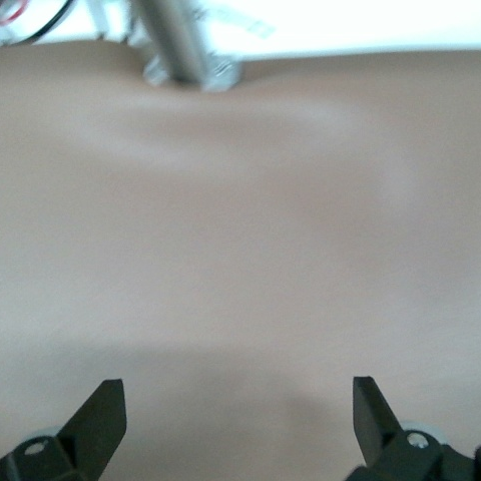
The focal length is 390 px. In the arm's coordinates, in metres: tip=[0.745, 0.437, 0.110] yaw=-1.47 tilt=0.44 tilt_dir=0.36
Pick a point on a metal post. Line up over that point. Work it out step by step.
Metal post: at (183, 49)
Where the gripper would land: (267, 376)
Offset right in the picture ≈ -0.058 m
Offset up in the picture ≈ 0.246 m
Picture right, in the arm's axes = (cos(yaw), sin(yaw)) = (cos(-1.47), sin(-1.47)) = (0.101, -0.995)
Picture up, in the arm's axes = (-sin(yaw), cos(yaw)) = (0.995, 0.101)
Move = offset right * picture right + offset up * picture up = -0.058 * (0.101, -0.995) + 0.246 * (0.995, 0.101) = (0.239, 0.083) m
New position = tip + move = (0.745, 0.437) + (0.239, 0.083) = (0.984, 0.520) m
Distance to move = sqrt(0.239^2 + 0.083^2) = 0.253 m
Lined up already (within 0.02 m)? 0.253 >= 0.02, so no
